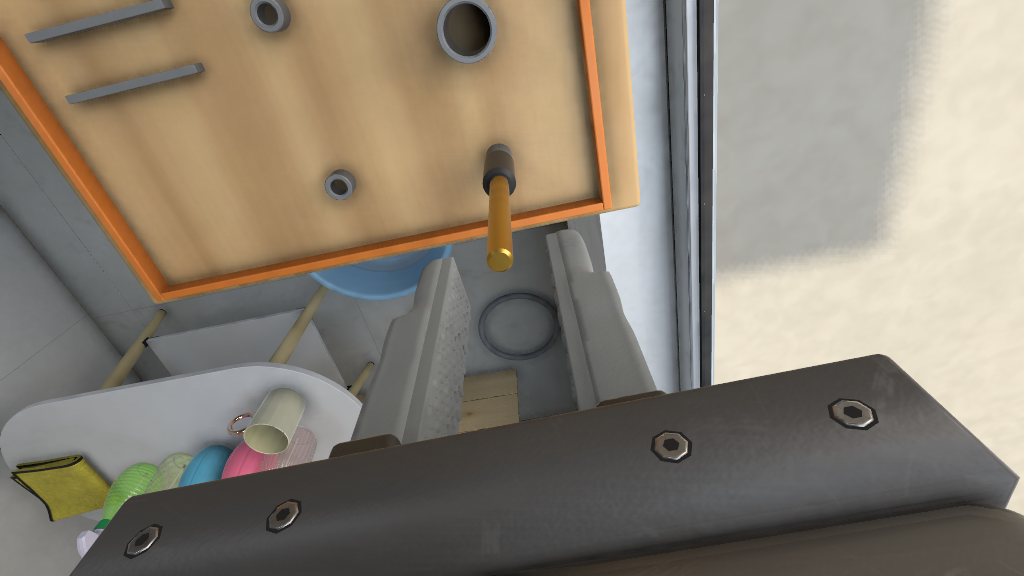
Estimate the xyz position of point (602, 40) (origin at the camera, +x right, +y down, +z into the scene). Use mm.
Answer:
(46, -127, 245)

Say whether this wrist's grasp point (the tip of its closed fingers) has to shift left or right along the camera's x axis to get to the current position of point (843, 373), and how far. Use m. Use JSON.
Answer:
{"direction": "right", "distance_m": 0.043}

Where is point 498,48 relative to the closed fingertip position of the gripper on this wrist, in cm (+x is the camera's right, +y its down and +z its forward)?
(-0.5, -11.5, 8.7)

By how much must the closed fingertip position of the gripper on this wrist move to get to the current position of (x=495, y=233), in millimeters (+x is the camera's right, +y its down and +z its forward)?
(-4, -14, 16)

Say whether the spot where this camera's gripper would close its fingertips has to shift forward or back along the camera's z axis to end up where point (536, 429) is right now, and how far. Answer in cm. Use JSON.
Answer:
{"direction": "back", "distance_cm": 8.8}

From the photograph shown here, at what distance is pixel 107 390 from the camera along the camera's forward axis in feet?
3.031

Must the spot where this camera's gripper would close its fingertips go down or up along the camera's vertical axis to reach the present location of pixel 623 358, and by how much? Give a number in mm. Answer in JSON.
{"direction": "down", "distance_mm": 18}

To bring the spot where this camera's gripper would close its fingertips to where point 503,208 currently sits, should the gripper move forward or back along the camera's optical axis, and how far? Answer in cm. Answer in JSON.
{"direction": "forward", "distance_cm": 3.7}

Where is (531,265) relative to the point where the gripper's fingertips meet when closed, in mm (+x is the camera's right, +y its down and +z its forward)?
(53, -54, 1112)

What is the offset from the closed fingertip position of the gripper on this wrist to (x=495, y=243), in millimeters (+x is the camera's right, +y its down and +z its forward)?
(-4, -10, 9)

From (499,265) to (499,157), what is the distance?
0.096 m

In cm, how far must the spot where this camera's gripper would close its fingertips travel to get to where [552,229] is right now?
107.5

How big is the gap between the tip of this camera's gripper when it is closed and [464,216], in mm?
141

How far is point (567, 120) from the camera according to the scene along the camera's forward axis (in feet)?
0.849

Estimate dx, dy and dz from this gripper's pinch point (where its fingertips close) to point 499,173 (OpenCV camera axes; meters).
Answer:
(-0.004, -0.048, 0.071)

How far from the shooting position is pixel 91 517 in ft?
3.649

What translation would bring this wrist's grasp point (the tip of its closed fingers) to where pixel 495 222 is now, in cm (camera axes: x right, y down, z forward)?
(-0.4, -1.9, 2.5)

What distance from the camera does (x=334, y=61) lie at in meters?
0.241
